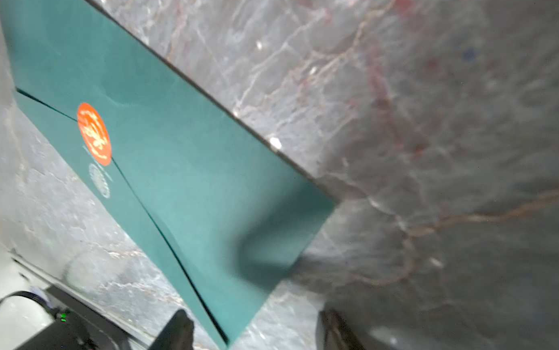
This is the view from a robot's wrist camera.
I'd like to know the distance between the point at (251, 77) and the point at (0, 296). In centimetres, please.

It comes to 66.1 centimetres.

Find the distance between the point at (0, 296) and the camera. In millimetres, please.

Around 455 millimetres.

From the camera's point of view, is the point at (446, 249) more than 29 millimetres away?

Yes.

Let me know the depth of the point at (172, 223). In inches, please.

About 5.0 inches.

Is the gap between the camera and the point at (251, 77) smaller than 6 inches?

Yes.

